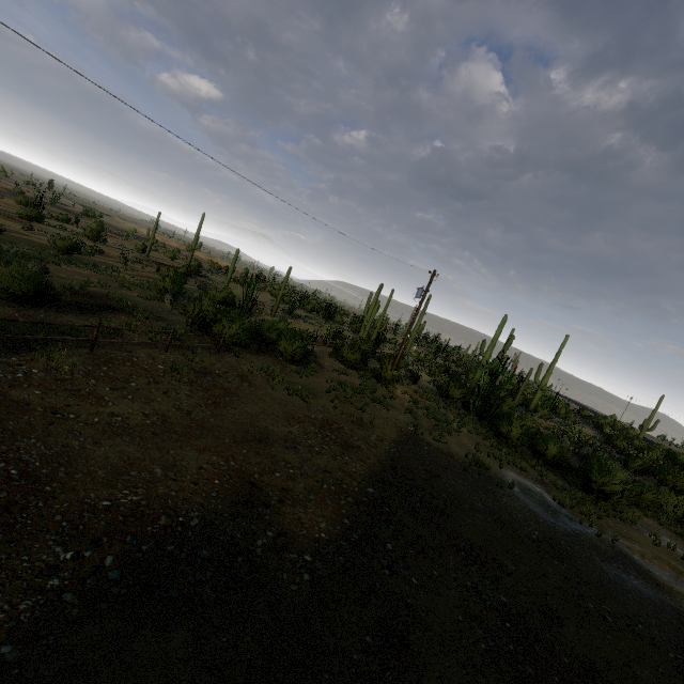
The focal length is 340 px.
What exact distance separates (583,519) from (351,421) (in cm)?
928

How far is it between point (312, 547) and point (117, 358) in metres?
8.35

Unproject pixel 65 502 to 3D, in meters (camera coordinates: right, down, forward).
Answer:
(-3.95, 2.30, 4.89)

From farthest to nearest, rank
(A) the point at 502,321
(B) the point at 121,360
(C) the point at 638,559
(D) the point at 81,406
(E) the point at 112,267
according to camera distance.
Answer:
(E) the point at 112,267, (A) the point at 502,321, (C) the point at 638,559, (B) the point at 121,360, (D) the point at 81,406

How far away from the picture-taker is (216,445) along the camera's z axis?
7918 mm

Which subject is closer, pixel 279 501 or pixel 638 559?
pixel 279 501

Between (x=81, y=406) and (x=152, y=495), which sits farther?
(x=81, y=406)

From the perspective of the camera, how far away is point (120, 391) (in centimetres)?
868

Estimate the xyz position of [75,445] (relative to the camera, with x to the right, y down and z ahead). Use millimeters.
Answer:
(-4809, 1860, 6168)

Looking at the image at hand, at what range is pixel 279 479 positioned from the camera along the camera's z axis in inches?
301

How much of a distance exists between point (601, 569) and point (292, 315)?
3765 cm

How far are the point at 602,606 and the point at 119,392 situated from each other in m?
12.6

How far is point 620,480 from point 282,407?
15135 mm

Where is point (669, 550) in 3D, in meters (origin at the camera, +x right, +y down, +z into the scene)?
(13.31, 8.49, 13.90)

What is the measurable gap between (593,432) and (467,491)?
4733 centimetres

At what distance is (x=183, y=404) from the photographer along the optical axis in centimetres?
931

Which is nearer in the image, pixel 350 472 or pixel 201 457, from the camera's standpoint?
pixel 201 457

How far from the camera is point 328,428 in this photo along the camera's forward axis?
12102 mm

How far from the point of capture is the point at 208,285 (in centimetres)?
4331

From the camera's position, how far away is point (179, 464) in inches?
266

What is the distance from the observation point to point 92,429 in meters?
6.81

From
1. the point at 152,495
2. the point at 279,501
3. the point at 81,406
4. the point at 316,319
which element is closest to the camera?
the point at 152,495

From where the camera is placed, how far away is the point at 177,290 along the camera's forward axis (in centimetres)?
2411
